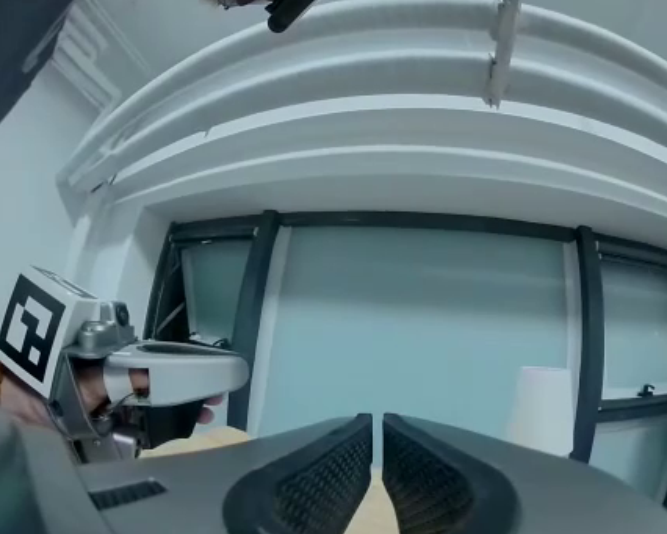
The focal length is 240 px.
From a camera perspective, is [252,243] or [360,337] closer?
[360,337]

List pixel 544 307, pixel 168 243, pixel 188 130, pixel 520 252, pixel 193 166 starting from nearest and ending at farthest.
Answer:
pixel 544 307 → pixel 520 252 → pixel 188 130 → pixel 193 166 → pixel 168 243

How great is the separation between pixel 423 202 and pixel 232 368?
3.403ft

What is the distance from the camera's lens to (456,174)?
794 mm

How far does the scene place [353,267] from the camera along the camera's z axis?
3.878ft

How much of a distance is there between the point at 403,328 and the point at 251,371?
82.7cm

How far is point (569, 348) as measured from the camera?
2.323ft

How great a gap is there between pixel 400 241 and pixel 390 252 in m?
0.074

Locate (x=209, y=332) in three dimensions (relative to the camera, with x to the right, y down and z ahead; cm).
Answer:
(-91.3, 45.0, 162.1)

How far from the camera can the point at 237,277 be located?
4.880 feet

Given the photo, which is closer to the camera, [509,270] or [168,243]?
[509,270]

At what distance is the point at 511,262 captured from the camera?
92.8 cm

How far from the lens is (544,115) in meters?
0.622

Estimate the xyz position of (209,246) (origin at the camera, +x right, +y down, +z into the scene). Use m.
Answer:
(-0.869, -0.154, 1.621)

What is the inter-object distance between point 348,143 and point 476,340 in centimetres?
104.5

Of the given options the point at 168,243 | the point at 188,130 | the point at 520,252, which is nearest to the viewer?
the point at 520,252

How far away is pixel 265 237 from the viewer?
4.304 ft

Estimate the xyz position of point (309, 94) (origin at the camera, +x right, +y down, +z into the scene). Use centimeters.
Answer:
(-11.0, -64.8, 82.0)

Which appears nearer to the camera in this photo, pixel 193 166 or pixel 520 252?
pixel 520 252

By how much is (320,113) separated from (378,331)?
0.986 meters

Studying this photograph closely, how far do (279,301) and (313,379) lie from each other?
44.9 centimetres

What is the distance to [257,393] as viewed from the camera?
1155 mm

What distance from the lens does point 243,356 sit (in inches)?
45.30
